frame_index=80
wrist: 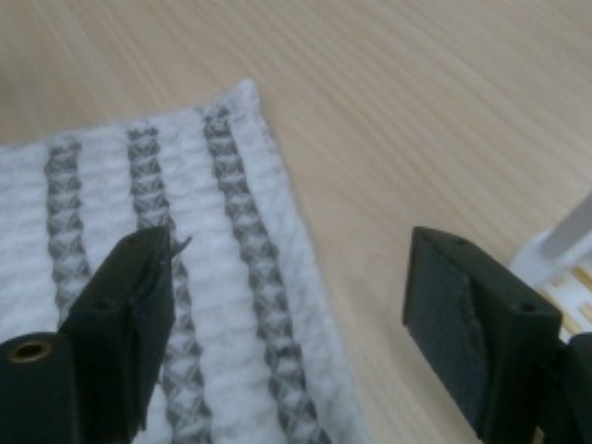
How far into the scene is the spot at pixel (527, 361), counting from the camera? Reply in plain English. I'd say 73 mm.
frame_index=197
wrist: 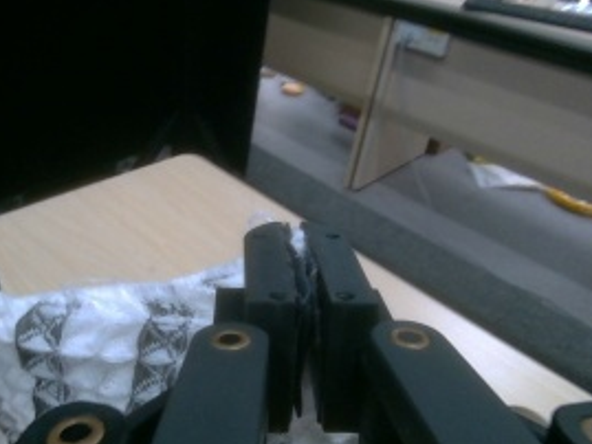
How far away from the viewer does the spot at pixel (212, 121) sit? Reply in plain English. It's 1612 mm away.
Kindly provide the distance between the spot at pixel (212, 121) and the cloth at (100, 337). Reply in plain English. Straight line: 1584 mm.
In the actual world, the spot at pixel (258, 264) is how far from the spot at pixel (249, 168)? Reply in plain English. Around 1881 mm.
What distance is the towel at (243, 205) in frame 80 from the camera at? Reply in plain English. 193 mm from the camera.
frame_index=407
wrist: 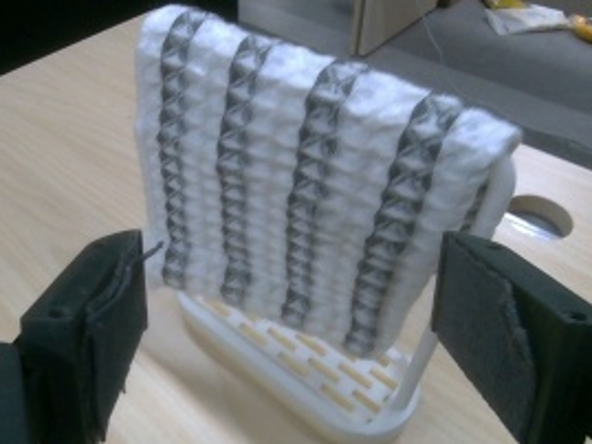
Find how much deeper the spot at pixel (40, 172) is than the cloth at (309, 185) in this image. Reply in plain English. Just about 230 mm.
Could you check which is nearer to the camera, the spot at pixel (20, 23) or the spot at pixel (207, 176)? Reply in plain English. Looks like the spot at pixel (207, 176).
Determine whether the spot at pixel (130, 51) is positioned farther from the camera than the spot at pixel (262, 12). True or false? false
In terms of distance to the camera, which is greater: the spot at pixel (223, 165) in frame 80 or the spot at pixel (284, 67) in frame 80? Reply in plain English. The more distant is the spot at pixel (284, 67) in frame 80.
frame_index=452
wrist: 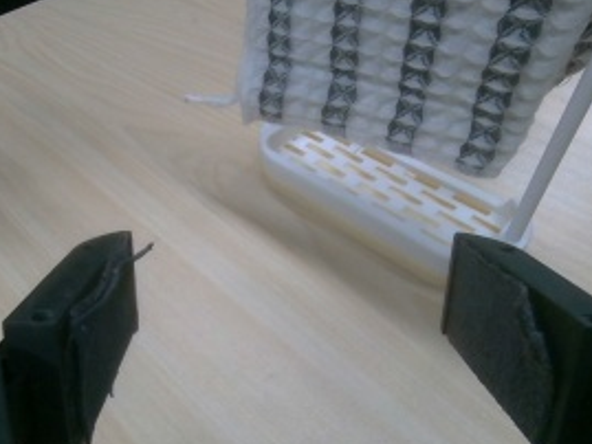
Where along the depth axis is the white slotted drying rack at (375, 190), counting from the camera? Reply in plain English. It's 291 mm away.
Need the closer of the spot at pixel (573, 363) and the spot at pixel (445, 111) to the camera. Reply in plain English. It's the spot at pixel (573, 363).
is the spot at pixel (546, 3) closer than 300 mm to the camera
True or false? true
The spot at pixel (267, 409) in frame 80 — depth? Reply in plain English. Around 154 mm.
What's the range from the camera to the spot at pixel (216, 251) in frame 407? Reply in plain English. Approximately 238 mm.
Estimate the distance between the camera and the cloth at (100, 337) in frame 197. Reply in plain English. Close to 91 mm.
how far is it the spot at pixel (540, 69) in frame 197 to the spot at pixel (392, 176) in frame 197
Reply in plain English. My estimate is 759 mm.
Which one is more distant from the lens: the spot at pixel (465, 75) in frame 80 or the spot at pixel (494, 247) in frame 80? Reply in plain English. The more distant is the spot at pixel (465, 75) in frame 80.
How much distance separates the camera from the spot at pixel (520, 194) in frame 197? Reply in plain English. Maybe 2101 mm.
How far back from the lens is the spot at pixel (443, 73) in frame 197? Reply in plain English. Looks like 1548 mm.
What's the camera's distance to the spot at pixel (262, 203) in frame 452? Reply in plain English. It's roughly 301 mm from the lens.
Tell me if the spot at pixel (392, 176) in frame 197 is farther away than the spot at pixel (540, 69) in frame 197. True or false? true
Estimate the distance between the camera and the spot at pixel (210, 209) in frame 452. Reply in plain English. About 297 mm.
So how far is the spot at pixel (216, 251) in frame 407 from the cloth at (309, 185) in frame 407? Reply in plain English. About 77 mm, straight-line.
